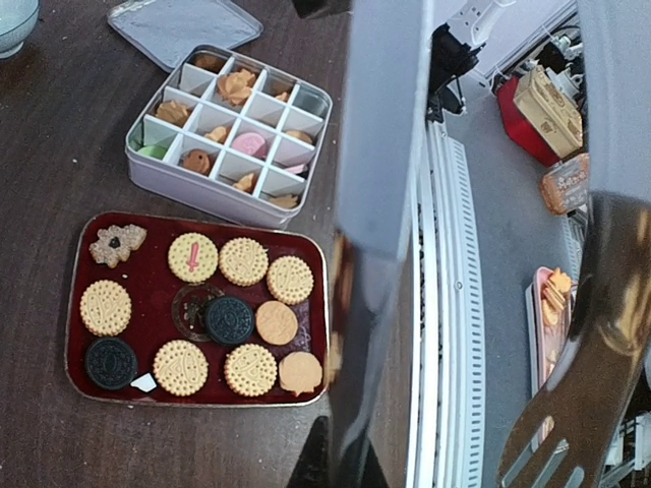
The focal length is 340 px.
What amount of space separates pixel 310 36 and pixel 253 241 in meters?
0.404

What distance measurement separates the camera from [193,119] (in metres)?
0.299

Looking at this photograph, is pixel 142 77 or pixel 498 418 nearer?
pixel 142 77

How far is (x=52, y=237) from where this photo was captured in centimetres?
25.0

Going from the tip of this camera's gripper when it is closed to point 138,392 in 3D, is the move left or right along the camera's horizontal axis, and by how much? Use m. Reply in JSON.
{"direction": "left", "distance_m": 0.167}

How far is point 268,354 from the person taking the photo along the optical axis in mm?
298

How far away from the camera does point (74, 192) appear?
27.2 centimetres

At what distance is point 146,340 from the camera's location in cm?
26.3

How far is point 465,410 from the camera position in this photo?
38.6cm

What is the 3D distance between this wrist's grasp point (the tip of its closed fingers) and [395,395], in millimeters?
289

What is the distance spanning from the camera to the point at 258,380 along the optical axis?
285 mm

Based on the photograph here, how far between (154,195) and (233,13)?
1.178 feet

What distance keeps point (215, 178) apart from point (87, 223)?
0.127 m

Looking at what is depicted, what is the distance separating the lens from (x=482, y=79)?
730 mm

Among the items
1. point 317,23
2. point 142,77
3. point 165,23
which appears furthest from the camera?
point 317,23

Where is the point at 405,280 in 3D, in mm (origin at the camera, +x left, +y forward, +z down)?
(-87, 414, 31)

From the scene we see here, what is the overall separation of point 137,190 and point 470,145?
552 millimetres

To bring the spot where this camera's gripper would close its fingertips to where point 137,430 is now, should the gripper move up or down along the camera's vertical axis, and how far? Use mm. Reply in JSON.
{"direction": "down", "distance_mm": 99}

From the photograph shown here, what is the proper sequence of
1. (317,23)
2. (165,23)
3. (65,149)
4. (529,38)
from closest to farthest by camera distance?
(65,149) → (165,23) → (317,23) → (529,38)

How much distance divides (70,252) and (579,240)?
0.955 m

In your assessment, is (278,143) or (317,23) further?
(317,23)

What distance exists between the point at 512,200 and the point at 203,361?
0.585 m

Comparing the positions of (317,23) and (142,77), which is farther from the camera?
(317,23)

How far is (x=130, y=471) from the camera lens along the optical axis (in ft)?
0.717

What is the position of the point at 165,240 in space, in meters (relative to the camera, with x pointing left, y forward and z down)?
(0.161, 0.298, -0.013)

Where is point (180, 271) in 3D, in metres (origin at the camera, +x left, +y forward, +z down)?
(0.140, 0.290, 0.016)

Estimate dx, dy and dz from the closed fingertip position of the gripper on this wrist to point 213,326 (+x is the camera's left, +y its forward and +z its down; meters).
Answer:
(0.107, 0.189, 0.010)
